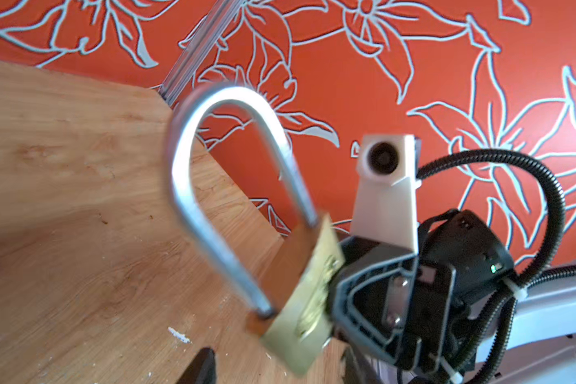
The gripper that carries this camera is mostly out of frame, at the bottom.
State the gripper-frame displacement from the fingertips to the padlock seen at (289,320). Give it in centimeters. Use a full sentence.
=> To land the fingertips on the padlock seen at (289,320), translate the gripper 0.5cm right, 0.3cm up and 1.4cm forward.
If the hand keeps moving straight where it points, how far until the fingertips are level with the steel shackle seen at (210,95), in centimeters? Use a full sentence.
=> The approach-axis offset between the TCP and the steel shackle seen at (210,95) is 1.5cm.
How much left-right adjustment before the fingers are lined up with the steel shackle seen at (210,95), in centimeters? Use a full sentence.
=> Laterally, the steel shackle seen at (210,95) lies away from the gripper tips by 1.7cm left.
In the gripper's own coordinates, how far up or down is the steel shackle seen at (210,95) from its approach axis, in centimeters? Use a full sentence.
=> In the gripper's frame, the steel shackle seen at (210,95) sits relative to its pointing line, up or down, at 7.9cm up.
